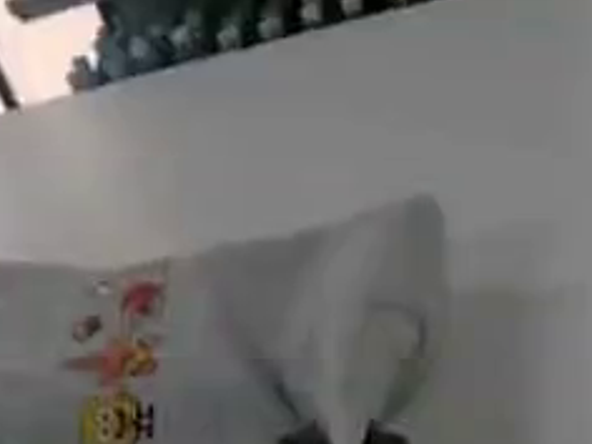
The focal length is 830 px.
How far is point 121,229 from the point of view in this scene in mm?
396

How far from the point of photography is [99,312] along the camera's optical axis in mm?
302

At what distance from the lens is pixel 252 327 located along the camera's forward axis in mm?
266

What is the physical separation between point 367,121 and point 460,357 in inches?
7.27

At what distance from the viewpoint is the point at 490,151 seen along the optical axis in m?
0.344

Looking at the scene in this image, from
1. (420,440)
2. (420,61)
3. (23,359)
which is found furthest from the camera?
(420,61)

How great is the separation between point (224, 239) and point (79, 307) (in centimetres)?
7.1

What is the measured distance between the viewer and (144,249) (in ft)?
1.218

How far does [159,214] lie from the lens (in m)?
0.396

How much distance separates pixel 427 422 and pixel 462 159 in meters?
0.147

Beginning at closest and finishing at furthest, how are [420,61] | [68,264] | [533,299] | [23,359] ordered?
1. [533,299]
2. [23,359]
3. [68,264]
4. [420,61]

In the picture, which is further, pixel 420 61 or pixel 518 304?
pixel 420 61

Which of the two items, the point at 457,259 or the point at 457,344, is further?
the point at 457,259

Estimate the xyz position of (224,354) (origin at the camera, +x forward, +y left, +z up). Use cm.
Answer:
(26.1, 2.2, -4.2)

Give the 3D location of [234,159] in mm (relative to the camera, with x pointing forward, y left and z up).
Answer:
(422, 31, 31)

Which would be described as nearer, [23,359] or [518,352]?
[518,352]

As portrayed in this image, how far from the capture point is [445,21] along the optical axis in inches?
19.24

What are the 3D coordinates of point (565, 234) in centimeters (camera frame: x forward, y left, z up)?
(28.1, -9.2, -0.4)

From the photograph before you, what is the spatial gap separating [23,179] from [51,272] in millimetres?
167

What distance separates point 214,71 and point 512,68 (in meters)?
0.214

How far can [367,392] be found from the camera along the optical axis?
22.7 cm

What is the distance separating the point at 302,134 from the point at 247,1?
1130mm

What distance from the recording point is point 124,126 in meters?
0.513
